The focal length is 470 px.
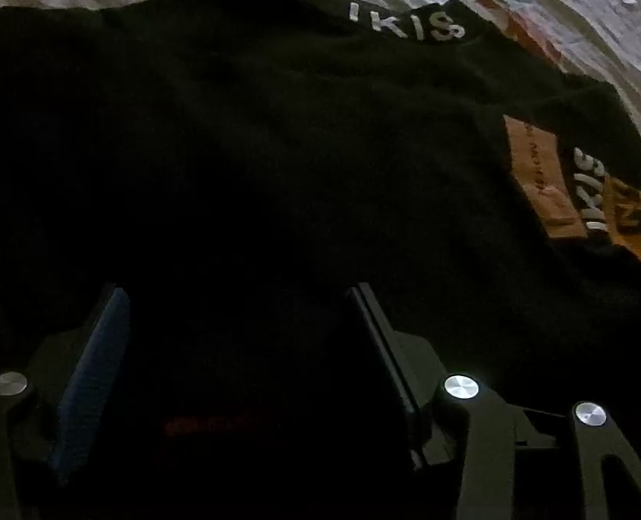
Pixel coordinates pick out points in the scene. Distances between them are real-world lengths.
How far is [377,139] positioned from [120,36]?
11.4 cm

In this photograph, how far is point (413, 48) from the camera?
23.2cm

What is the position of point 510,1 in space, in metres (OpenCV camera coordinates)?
(0.175, -0.211, 0.337)

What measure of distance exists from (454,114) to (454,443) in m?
0.170

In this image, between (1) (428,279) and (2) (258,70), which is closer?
(1) (428,279)

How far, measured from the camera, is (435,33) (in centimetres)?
24.7

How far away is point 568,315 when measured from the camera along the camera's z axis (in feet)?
0.562

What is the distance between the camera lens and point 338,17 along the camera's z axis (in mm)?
221

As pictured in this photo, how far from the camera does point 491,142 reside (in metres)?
0.209

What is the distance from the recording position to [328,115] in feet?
0.591

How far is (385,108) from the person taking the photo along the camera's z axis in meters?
0.194

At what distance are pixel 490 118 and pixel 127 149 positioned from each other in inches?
6.80

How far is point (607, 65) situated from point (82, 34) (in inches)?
16.95

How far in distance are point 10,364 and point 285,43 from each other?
0.175 meters

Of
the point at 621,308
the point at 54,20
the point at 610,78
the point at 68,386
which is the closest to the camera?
the point at 68,386

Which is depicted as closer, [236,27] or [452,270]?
[452,270]

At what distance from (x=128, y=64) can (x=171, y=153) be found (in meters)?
0.048

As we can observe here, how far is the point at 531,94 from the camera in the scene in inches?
10.27

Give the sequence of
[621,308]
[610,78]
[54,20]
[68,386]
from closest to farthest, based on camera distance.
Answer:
1. [68,386]
2. [54,20]
3. [621,308]
4. [610,78]

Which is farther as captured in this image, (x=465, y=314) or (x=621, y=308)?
(x=621, y=308)

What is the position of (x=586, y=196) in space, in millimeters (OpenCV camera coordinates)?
(146, -27, 222)

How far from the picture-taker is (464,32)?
268 millimetres

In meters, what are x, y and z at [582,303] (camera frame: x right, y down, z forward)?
(0.113, 0.023, 0.178)
